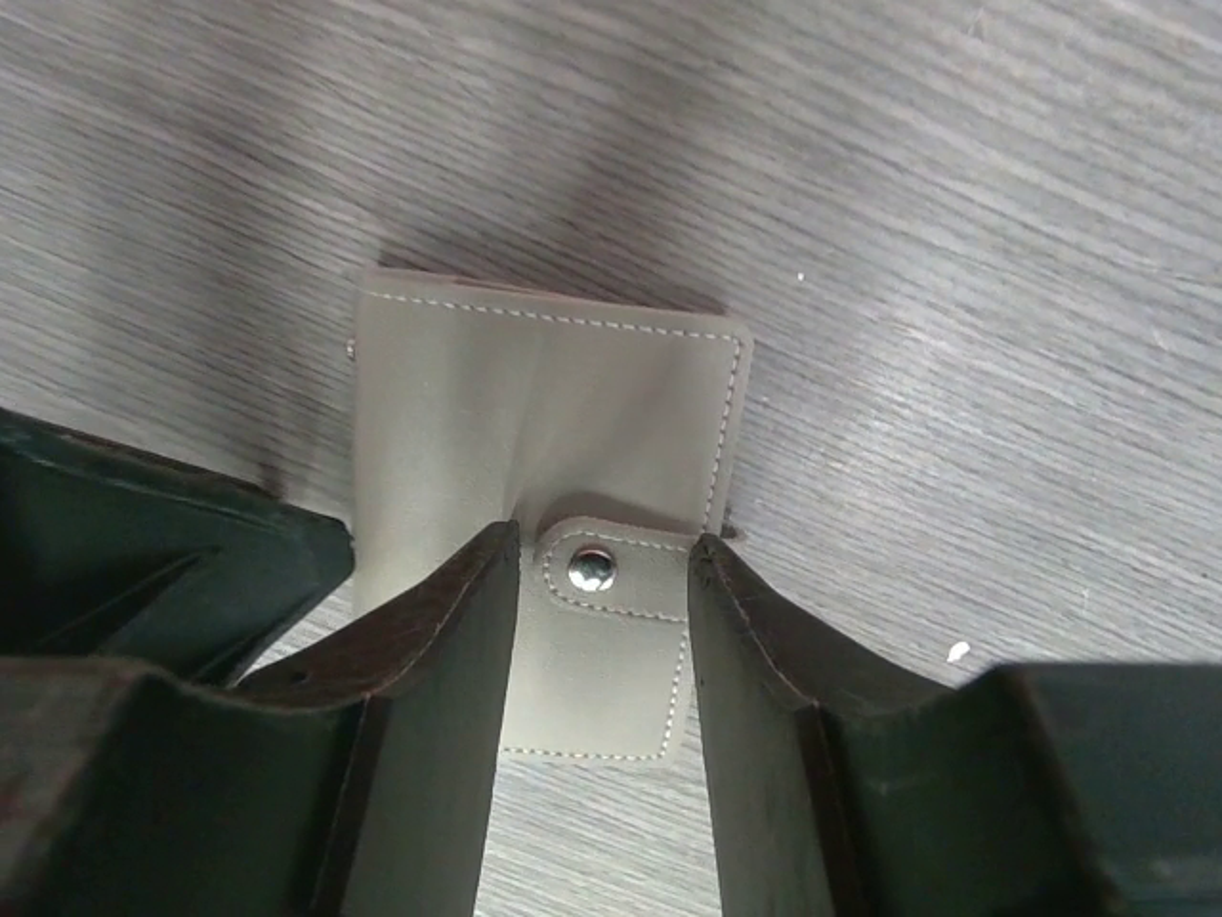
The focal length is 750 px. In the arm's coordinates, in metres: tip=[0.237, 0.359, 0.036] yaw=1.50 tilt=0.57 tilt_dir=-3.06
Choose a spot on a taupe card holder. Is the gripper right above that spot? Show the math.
Taupe card holder: pixel (575, 419)
Going straight down, the gripper lands at: (600, 545)
Offset right in the image ≈ -0.006 m
Offset up in the image ≈ 0.026 m
Image right, in the arm's axes = (cos(yaw), sin(yaw)) = (cos(1.50), sin(1.50)) = (0.071, 0.997)
Image up, in the arm's axes = (-sin(yaw), cos(yaw)) = (-0.997, 0.071)
Move = offset right · image right + offset up · image up = -0.006 · (0.071, 0.997) + 0.026 · (-0.997, 0.071) = (-0.026, -0.004) m
New position = tip + move = (0.237, 0.359) + (-0.026, -0.004) = (0.211, 0.355) m
Length of the move = √((-0.026)² + (-0.004)²) = 0.026 m
Lined up (within 0.02 m)? 0.026 ≥ 0.02, so no
